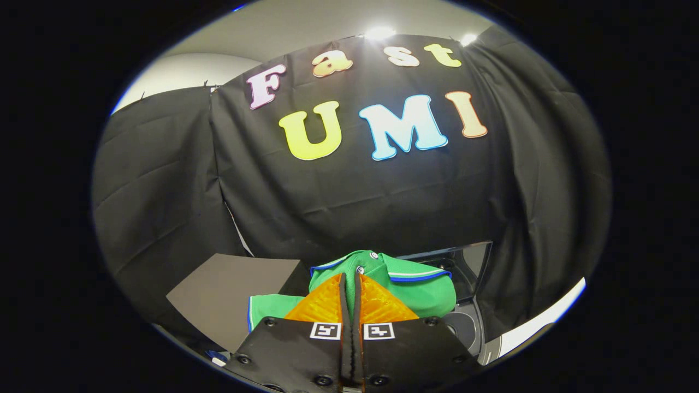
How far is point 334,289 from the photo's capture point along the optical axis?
0.363 feet

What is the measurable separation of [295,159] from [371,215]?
1.687 feet

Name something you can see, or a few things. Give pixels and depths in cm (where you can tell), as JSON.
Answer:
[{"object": "flat grey board", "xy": [229, 289], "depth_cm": 27.9}, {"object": "green polo shirt", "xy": [420, 289]}, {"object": "washing machine", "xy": [464, 322]}]

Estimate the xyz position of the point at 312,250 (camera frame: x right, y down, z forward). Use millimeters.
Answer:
(-252, 319, 1013)

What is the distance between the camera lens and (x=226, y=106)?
75.9 cm

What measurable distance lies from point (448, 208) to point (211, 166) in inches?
52.45

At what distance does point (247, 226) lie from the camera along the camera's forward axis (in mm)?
935

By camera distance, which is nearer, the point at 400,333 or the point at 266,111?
the point at 400,333

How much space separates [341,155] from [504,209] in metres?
0.97

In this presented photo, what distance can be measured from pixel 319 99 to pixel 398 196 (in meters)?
0.71

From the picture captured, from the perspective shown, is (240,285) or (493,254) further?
(493,254)

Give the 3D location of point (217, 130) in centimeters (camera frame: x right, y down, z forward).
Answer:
(-84.8, -52.4, 76.6)

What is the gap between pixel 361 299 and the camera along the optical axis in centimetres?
9.6

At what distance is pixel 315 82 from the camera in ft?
2.46

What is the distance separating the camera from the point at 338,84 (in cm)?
73.5

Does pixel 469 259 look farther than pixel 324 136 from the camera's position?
No

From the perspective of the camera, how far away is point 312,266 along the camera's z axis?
3.424ft

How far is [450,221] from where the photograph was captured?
82.3 cm
